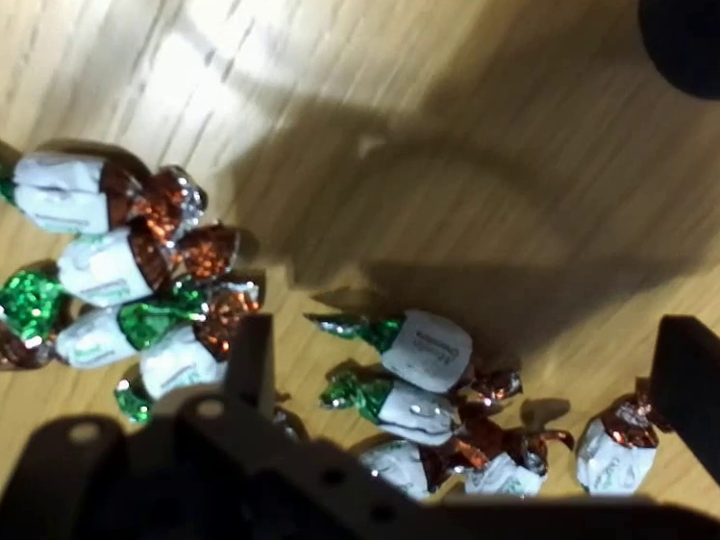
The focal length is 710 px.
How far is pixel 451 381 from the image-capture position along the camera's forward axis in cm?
20.3

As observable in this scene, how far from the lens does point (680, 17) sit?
14.5 centimetres

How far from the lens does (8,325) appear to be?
179 mm

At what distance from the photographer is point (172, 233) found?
0.174 meters

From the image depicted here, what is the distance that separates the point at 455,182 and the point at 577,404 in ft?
0.282

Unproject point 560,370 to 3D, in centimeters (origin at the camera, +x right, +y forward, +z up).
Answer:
(6.1, 21.6, -3.0)

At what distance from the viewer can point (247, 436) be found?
0.349ft

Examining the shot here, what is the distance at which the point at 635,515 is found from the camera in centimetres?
9.6

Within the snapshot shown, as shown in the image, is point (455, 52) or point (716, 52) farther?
point (455, 52)

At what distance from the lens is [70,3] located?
0.517 feet

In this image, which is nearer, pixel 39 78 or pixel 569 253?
pixel 39 78

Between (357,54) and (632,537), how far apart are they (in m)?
0.121

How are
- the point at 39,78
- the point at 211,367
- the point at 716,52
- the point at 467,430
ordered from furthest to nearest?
the point at 467,430, the point at 211,367, the point at 39,78, the point at 716,52

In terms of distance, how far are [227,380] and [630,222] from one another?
0.123 metres

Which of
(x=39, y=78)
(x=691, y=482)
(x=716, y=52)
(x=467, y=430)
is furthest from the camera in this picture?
(x=691, y=482)

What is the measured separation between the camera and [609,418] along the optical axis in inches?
8.62

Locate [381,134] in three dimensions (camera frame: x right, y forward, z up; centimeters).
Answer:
(0.5, 17.8, 3.4)

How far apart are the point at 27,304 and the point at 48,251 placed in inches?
0.58

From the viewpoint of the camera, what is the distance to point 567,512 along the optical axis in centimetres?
9.6

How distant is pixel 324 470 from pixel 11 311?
0.400 feet

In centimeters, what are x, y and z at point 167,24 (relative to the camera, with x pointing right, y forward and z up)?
(-4.5, 16.1, 5.7)

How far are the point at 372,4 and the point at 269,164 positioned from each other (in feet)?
0.152

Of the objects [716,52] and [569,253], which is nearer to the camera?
[716,52]
